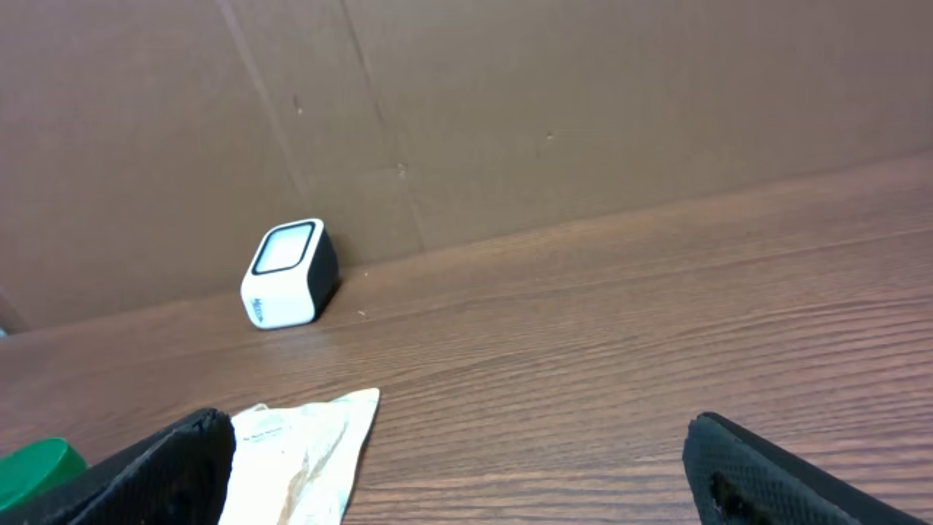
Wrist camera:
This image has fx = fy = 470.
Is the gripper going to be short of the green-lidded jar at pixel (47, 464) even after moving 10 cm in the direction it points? yep
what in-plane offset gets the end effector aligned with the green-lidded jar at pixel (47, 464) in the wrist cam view left 26.2 cm, then down 16.8 cm
